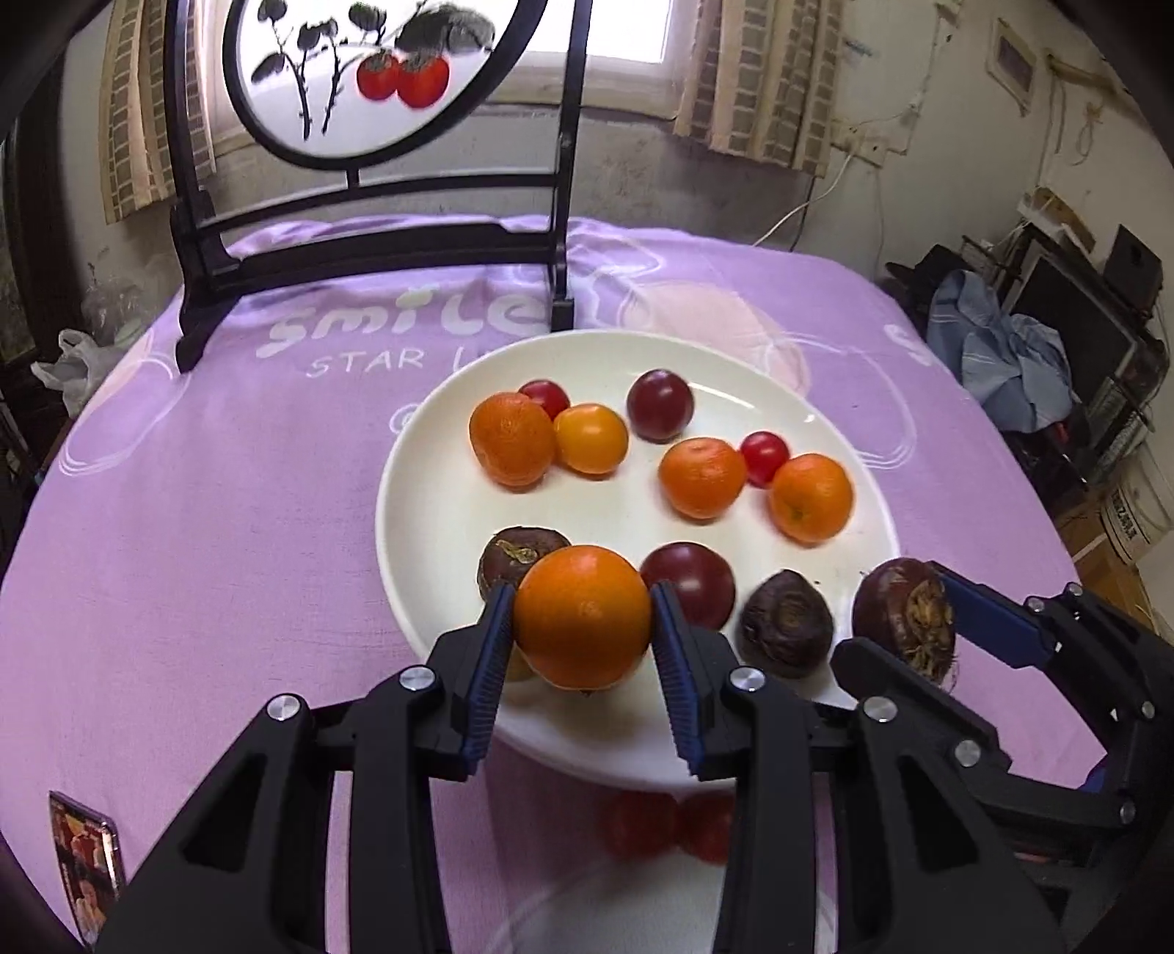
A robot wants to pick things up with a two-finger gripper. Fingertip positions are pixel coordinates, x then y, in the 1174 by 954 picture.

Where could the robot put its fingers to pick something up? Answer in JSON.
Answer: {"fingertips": [[638, 470], [742, 527]]}

